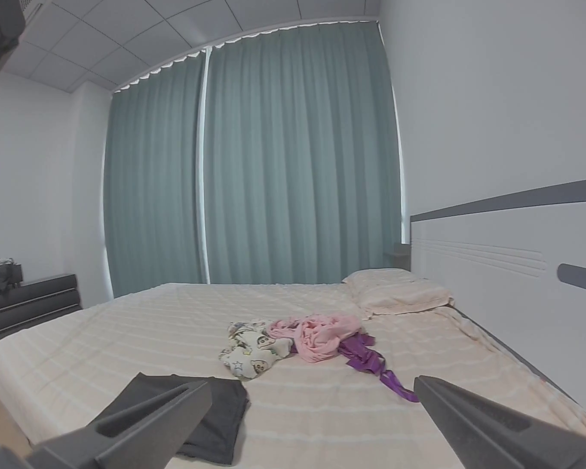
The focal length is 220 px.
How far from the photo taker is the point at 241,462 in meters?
0.24

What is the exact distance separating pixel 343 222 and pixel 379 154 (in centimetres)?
65.3

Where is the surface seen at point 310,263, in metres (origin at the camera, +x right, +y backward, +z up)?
(0.149, -1.866, -0.245)

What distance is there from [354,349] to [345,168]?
1.55 metres

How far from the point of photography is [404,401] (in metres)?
0.34

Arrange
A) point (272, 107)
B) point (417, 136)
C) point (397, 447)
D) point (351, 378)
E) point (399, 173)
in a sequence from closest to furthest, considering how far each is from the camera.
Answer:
1. point (397, 447)
2. point (351, 378)
3. point (417, 136)
4. point (399, 173)
5. point (272, 107)

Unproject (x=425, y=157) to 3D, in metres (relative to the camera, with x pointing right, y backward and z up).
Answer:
(0.763, -1.167, 0.472)

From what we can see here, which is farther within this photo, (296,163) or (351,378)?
(296,163)

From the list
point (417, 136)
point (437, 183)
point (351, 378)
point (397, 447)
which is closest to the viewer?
point (397, 447)

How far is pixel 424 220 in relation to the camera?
1164 mm

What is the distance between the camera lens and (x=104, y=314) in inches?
37.87

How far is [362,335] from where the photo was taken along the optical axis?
62.3 centimetres

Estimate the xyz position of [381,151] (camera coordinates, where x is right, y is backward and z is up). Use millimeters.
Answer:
(727, -1754, 709)

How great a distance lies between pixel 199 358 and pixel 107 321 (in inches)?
27.84

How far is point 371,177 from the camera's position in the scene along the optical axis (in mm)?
1780

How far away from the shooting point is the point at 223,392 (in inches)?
15.49

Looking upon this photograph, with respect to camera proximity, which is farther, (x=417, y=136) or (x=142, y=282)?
(x=142, y=282)

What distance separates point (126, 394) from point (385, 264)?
186.7 cm

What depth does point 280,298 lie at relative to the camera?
120.5cm

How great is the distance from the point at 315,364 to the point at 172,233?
6.862ft

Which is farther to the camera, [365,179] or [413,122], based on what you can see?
[365,179]

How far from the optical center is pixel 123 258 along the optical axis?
229.9cm

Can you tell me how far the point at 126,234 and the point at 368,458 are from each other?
9.603 feet
